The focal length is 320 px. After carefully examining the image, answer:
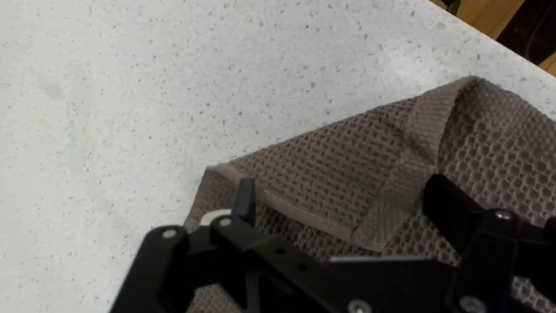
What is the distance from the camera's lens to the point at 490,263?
0.082m

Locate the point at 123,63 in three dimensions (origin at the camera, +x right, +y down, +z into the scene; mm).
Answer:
(-124, -71, 251)

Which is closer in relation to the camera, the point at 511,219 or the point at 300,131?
the point at 511,219

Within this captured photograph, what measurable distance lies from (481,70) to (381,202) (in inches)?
3.36

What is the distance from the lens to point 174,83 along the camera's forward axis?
231 millimetres

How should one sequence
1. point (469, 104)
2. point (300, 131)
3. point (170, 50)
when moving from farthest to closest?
point (170, 50) > point (300, 131) > point (469, 104)

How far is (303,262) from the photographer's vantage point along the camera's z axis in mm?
85

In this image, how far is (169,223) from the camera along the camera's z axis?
0.226 meters

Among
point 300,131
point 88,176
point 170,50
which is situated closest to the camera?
point 300,131

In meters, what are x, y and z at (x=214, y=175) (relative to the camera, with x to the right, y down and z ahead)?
(-0.041, 0.014, 0.193)

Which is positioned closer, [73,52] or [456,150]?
[456,150]

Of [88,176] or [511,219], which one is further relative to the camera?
[88,176]

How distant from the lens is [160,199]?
0.230m

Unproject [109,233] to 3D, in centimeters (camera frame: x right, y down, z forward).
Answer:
(-13.3, 6.3, 24.6)

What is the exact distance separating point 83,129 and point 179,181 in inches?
4.21

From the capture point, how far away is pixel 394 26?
0.587ft

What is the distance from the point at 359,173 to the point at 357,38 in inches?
3.24

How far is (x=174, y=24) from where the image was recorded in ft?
0.770

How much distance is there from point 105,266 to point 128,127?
10.9 cm

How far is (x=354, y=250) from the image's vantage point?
0.576ft

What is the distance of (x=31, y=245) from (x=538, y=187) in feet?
1.206

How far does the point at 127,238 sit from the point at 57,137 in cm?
11.4

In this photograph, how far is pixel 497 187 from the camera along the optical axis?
0.505 ft
